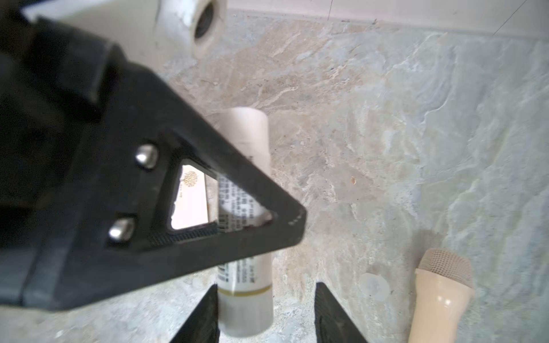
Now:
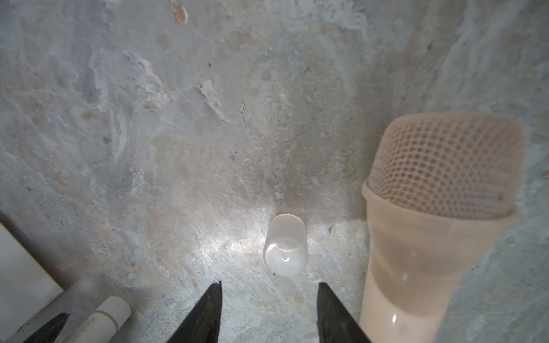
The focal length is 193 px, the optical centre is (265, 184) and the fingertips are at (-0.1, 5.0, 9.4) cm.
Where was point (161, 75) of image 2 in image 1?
[336, 192]
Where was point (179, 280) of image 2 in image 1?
[291, 289]
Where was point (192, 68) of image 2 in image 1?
[350, 197]
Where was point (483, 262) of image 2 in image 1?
out of view
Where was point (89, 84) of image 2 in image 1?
[304, 180]
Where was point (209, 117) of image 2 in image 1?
[350, 215]
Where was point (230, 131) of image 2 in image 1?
[357, 224]
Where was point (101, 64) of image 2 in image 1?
[314, 177]
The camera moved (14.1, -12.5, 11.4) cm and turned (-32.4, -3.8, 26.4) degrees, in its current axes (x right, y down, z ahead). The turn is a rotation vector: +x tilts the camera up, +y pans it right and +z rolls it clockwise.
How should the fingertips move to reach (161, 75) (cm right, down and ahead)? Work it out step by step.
Same point in image 1: (336, 192)
Lens distortion: small
Corrected for the turn = (336, 192) rotated by (32.4, 3.8, -26.4) degrees = (334, 27)
Parallax in x = 334 - 161 = 173 px
Pixels from centre = 334 - 265 = 69 px
Depth = (focal length · move right - pixels from centre · move ahead) / parallax = (193 · 14.1 - 69 · 11.4) / 173 = (2721.3 - 786.6) / 173 = 1934.7 / 173 = 11.2 cm
Right of the camera ≈ -6.0 cm
Down from the camera ≈ -6.0 cm
Offset = (right, down, depth) - fingertips = (-6.0, -6.0, 11.2) - (-0.1, 5.0, 9.4) = (-5.9, -11.0, 1.8) cm
Between the fingers? no
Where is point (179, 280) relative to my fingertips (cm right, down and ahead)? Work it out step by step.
Same point in image 1: (291, 289)
Lens distortion: small
Corrected for the turn = (291, 289) rotated by (32.4, 3.8, -26.4) degrees = (317, 152)
Parallax in x = 317 - 179 = 138 px
Pixels from centre = 317 - 265 = 52 px
Depth = (focal length · move right - pixels from centre · move ahead) / parallax = (193 · 14.1 - 52 · 11.4) / 138 = (2721.3 - 592.8) / 138 = 2128.5 / 138 = 15.4 cm
Right of the camera ≈ -6.8 cm
Down from the camera ≈ 7.1 cm
Offset = (right, down, depth) - fingertips = (-6.8, 7.1, 15.4) - (-0.1, 5.0, 9.4) = (-6.7, 2.1, 6.0) cm
Between the fingers? no
